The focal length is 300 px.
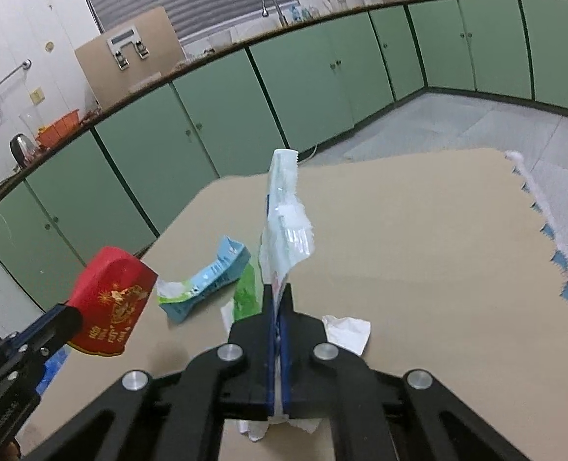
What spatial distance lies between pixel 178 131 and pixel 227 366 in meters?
1.479

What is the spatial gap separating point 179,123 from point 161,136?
0.366ft

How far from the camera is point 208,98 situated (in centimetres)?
136.8

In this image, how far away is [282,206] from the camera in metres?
0.138

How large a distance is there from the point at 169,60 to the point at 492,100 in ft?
6.844

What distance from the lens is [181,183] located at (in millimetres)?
1480

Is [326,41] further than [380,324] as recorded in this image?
Yes

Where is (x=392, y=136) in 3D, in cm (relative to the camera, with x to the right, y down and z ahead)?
(64.0, -55.0, 163.0)

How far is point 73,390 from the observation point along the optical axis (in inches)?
10.60

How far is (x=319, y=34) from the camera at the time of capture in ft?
4.816

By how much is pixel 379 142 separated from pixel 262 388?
1.728m

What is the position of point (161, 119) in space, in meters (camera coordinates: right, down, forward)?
(-0.592, -0.534, 1.300)

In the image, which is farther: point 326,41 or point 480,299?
point 326,41

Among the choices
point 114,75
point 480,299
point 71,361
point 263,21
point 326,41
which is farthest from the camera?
point 263,21

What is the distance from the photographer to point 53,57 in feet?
3.990

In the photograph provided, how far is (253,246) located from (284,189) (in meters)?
0.242

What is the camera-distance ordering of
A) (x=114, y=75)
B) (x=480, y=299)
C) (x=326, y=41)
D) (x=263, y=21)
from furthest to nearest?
1. (x=263, y=21)
2. (x=326, y=41)
3. (x=114, y=75)
4. (x=480, y=299)

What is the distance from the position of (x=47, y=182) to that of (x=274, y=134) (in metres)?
1.233

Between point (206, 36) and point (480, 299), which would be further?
point (206, 36)

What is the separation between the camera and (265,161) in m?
1.653

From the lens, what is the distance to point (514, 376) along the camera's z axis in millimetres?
144

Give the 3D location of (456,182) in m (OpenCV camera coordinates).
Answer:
(0.214, -0.058, 0.326)

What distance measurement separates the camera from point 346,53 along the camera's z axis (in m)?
1.594
